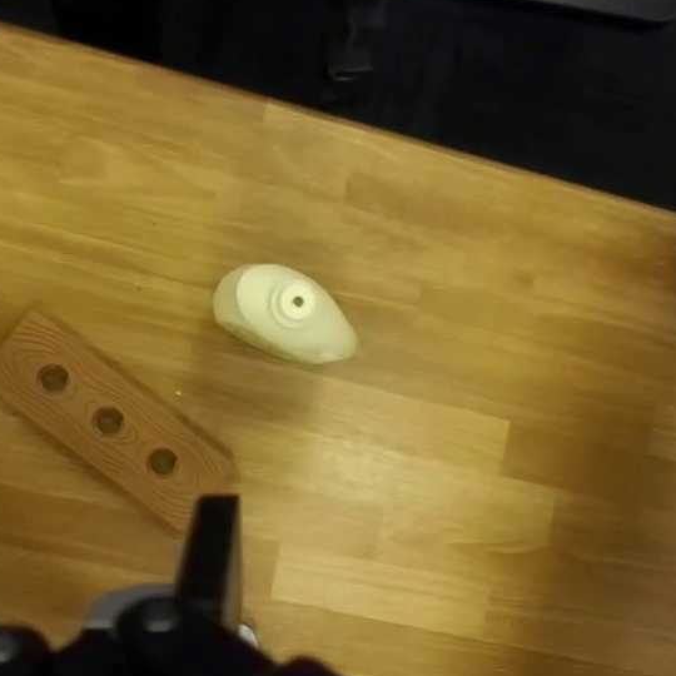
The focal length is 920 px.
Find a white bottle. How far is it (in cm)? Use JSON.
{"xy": [276, 308], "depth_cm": 34.5}
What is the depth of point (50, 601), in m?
0.420
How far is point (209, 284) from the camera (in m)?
0.425
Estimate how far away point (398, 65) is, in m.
1.177
